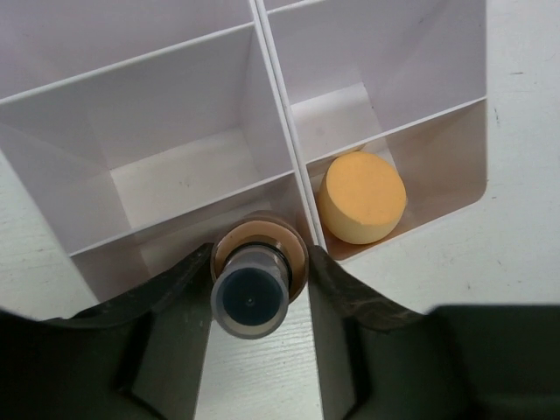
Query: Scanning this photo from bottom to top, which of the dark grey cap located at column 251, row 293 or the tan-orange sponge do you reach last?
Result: the tan-orange sponge
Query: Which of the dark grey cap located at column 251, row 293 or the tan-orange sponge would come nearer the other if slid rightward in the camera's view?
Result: the dark grey cap
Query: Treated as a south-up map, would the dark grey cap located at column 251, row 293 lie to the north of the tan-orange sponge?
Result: yes
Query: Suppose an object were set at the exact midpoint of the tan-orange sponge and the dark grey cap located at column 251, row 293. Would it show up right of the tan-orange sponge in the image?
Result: no
